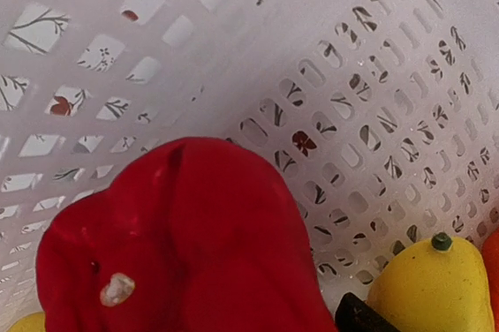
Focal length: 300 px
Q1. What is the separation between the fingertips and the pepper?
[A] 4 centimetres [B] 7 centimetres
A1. [A] 4 centimetres

